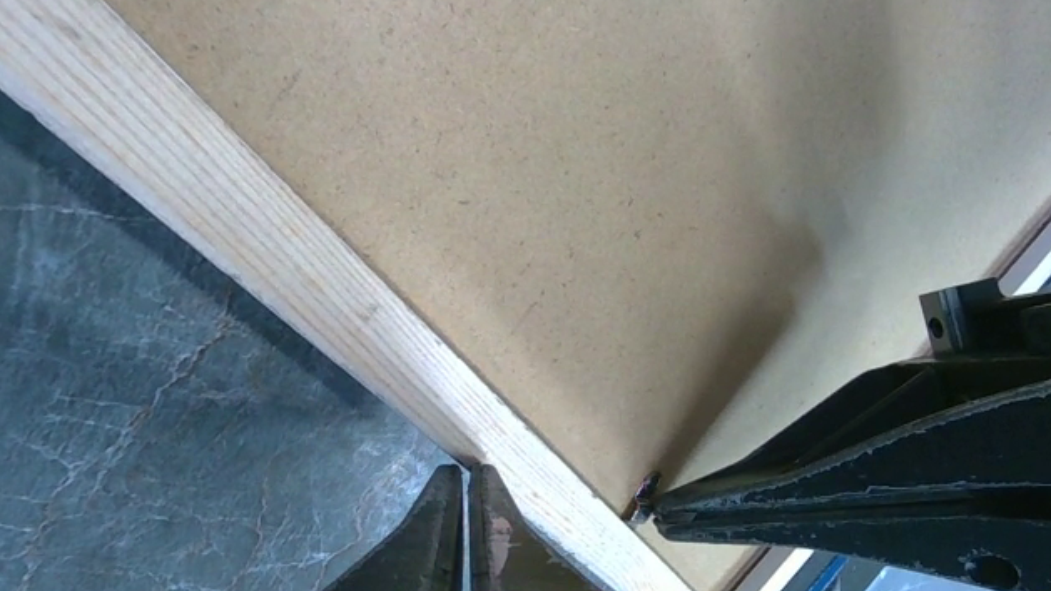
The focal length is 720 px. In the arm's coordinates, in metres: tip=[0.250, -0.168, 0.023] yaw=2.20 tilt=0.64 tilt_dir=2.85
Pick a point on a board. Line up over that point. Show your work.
Board: pixel (555, 186)
Spot straight below the gripper: (422, 437)
Error right in the picture ≈ 0.026 m
Error up in the picture ≈ 0.056 m
Picture right, in the arm's axes = (cos(yaw), sin(yaw)) = (cos(2.20), sin(2.20)) = (-0.589, 0.808)
Picture up, in the arm's axes = (-sin(yaw), cos(yaw)) = (-0.808, -0.589)
Move = error right · picture right + error up · picture up = 0.026 · (-0.589, 0.808) + 0.056 · (-0.808, -0.589) = (-0.061, -0.012) m
Target = tip + move = (0.250, -0.168) + (-0.061, -0.012) = (0.189, -0.180) m
Distance to move = √((-0.061)² + (-0.012)²) = 0.062 m
Already lined up (within 0.02 m)? 0.062 ≥ 0.02, so no
